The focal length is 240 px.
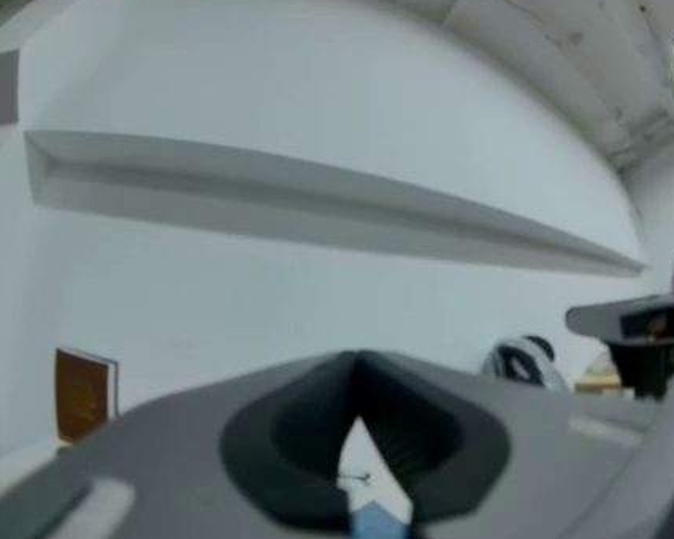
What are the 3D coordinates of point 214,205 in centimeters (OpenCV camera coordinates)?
(-33.4, -16.6, 60.0)

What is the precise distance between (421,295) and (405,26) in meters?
1.489

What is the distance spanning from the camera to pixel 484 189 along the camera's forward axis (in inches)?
26.98

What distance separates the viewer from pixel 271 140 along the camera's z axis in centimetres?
50.4

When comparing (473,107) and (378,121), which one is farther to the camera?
(473,107)

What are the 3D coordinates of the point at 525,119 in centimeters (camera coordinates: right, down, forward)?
(115.6, -88.4, 102.5)

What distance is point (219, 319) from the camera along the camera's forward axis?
1.803ft

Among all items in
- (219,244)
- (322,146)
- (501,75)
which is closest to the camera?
(322,146)

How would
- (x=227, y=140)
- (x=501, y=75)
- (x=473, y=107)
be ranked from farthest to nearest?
1. (x=501, y=75)
2. (x=473, y=107)
3. (x=227, y=140)

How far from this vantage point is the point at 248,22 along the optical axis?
58.6cm

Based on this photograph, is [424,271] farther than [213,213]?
Yes

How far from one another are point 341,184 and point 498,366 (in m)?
0.739

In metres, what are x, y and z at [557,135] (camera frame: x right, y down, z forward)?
(1.646, -0.945, 1.181)

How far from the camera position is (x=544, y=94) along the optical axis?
4.719 ft

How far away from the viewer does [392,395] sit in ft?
0.296

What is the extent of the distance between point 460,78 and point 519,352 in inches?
50.03

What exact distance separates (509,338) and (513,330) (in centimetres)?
15.9

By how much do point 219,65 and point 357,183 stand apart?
548 millimetres

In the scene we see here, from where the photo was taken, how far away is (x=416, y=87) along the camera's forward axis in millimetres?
734

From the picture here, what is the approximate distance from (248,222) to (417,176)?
483mm

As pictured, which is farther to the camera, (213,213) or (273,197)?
(273,197)

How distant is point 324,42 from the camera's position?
0.662 metres

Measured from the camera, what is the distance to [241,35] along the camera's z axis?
1.845 ft
